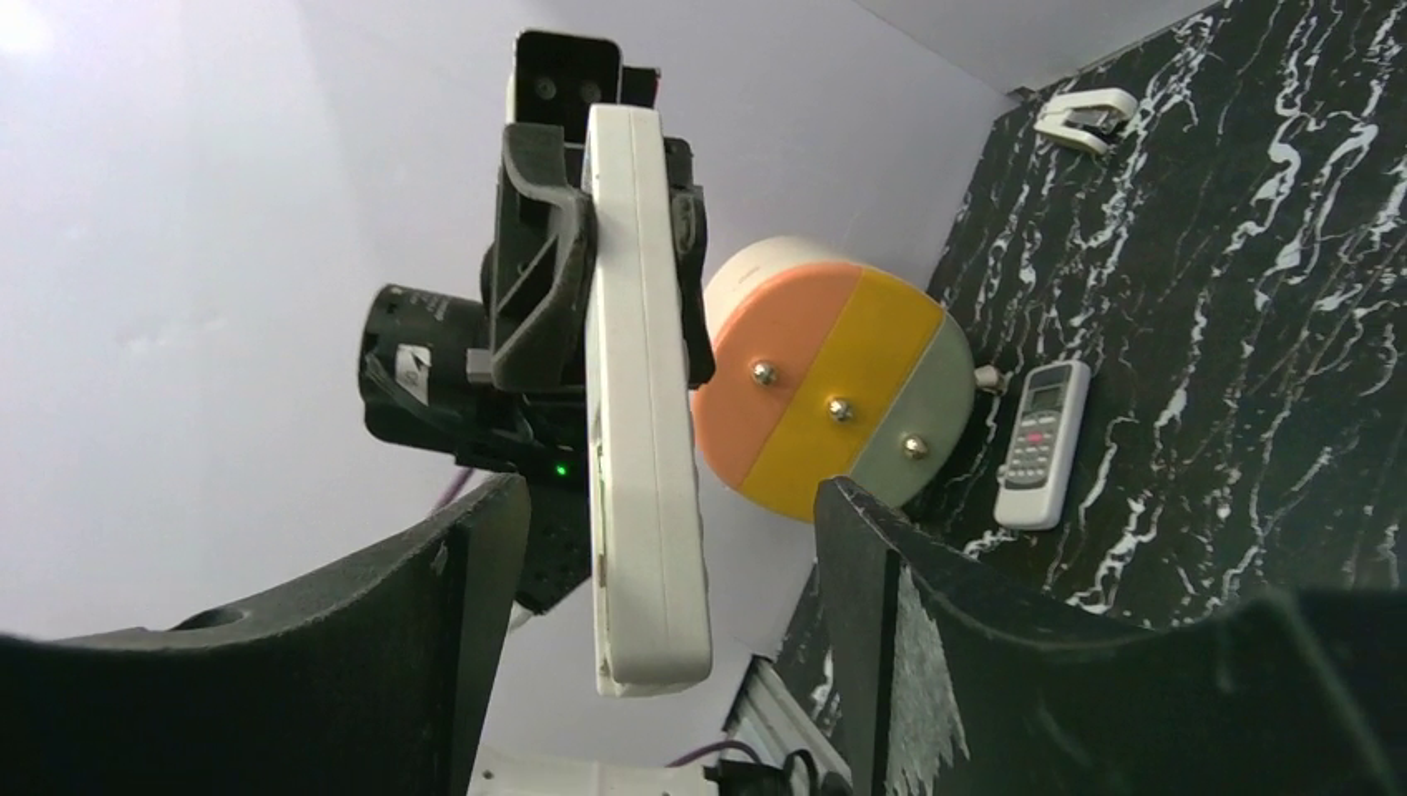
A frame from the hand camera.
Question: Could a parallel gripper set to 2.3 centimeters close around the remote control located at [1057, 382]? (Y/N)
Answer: N

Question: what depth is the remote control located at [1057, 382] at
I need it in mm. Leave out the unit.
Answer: 551

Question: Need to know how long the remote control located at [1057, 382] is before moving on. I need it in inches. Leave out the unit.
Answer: 5.3

